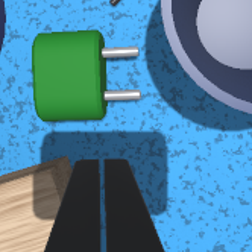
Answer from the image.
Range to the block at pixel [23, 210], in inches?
8.3 in.
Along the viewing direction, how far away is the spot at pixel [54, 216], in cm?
20.9 cm.
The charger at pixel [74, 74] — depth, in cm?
21.0 cm.
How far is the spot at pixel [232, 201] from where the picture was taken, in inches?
9.2 in.
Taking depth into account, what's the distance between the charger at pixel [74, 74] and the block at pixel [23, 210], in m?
0.059 m.
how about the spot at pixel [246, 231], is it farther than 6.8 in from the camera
Yes.
